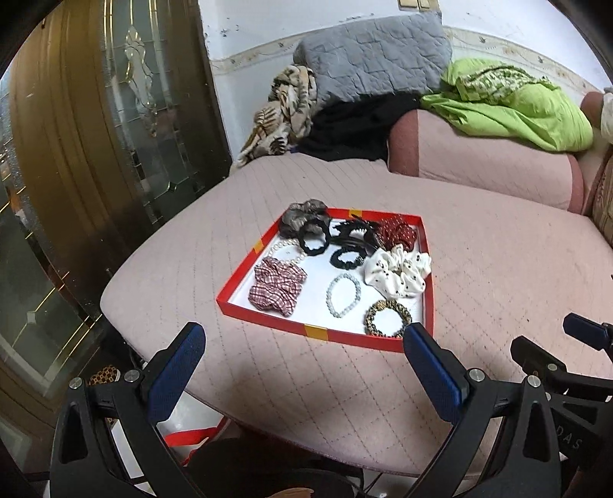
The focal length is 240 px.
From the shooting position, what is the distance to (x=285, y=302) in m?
0.282

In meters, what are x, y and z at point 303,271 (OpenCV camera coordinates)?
(-0.003, 0.020, 0.319)

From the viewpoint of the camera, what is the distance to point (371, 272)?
0.304 metres

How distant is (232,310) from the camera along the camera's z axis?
0.944ft

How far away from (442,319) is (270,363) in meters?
0.219

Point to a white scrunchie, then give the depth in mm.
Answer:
(398, 270), 296 mm

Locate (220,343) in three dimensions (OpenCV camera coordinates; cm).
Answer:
(-10.8, 11.2, 27.4)

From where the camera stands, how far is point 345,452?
0.168 metres

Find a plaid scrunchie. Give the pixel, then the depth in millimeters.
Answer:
(276, 285), 297 millimeters

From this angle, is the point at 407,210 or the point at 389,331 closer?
the point at 389,331

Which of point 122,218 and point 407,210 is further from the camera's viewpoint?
point 122,218

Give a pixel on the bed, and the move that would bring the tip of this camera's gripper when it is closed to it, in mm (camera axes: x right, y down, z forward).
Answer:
[498, 268], offset (335, -14, 175)

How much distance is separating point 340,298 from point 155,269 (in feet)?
1.256

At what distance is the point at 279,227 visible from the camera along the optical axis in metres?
0.407

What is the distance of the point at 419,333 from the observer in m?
0.091

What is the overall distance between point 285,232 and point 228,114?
1053mm

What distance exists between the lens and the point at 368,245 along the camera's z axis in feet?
1.163

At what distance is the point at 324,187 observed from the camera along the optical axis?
0.603 metres

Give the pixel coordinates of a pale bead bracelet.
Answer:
(343, 294)

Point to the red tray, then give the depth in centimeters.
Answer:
[245,264], 35.1 centimeters

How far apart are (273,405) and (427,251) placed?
0.294 meters

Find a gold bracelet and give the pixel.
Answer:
(387, 318)

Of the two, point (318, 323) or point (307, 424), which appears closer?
point (307, 424)
